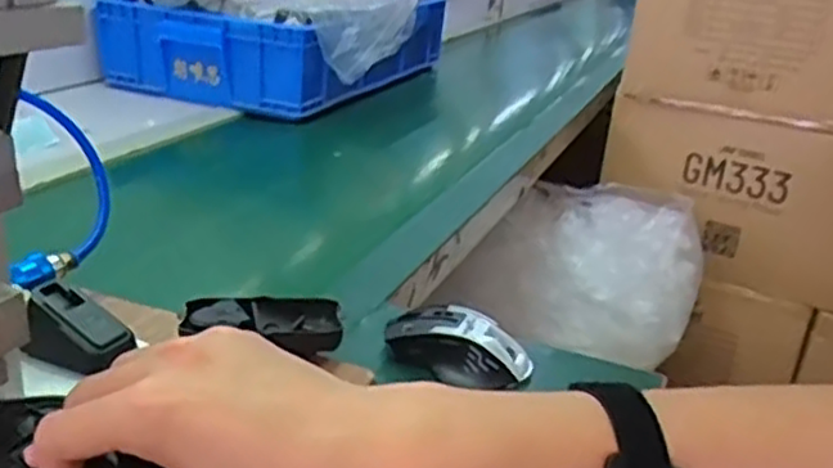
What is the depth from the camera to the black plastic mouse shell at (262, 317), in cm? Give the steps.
Opposite edges: (179, 324), (342, 330)
Actual size across the view ≈ 11.7 cm
Size in the image = √((342 − 179)² + (330 − 324)²) = 163 px
Focal length ≈ 830 px
Depth = focal length × actual size / size in the image = 830 × 11.7 / 163 = 59.6 cm
